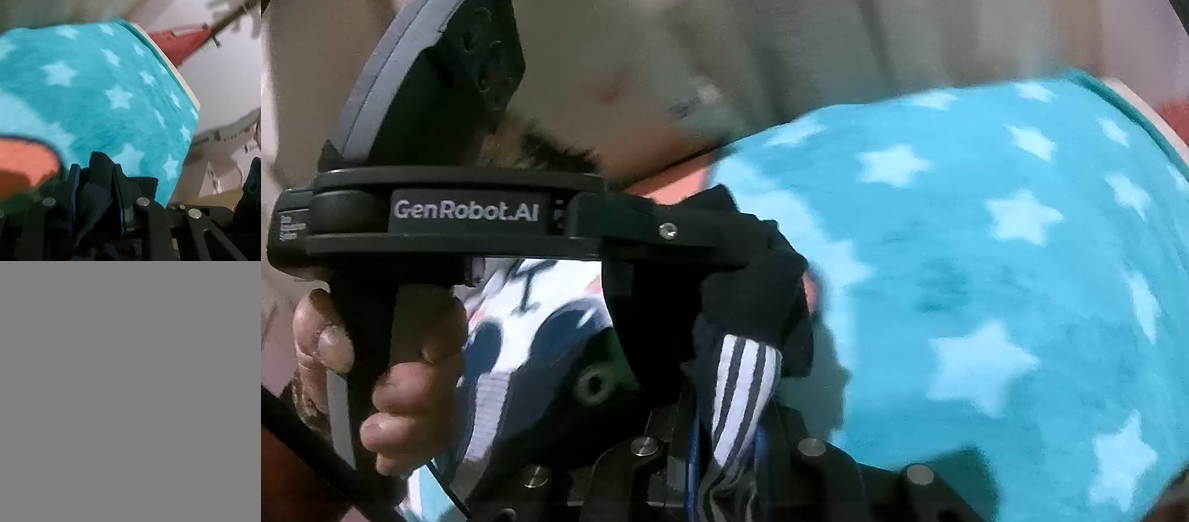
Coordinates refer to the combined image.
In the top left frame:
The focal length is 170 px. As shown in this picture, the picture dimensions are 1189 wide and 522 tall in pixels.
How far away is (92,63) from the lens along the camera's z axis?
0.986 ft

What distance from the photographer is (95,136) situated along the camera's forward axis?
252 mm

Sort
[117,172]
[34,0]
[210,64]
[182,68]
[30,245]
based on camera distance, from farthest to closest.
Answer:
[182,68], [210,64], [34,0], [117,172], [30,245]

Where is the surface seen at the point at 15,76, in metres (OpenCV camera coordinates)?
(-0.156, -0.076, 0.187)

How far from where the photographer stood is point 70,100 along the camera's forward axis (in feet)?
0.794

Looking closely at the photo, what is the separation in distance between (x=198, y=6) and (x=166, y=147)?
2.851 ft

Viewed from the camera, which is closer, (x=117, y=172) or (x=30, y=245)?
(x=30, y=245)

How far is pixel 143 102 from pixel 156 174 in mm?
151

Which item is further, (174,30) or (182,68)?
(182,68)

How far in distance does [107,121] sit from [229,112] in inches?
36.05

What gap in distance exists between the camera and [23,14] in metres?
0.199

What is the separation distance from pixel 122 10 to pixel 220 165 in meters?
1.126

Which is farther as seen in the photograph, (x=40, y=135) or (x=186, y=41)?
(x=186, y=41)

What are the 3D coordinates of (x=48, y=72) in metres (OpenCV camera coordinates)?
(-0.123, -0.090, 0.229)

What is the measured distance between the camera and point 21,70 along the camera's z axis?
0.196 m

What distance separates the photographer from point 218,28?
61.3cm

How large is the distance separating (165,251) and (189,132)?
430 mm

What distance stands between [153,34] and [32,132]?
645 millimetres

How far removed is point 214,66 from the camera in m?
0.825

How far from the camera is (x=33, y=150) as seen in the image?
183 millimetres

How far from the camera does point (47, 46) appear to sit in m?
0.238

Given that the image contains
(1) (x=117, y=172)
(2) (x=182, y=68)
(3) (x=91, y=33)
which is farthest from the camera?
(2) (x=182, y=68)

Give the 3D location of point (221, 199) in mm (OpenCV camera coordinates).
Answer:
(411, 297, 629)
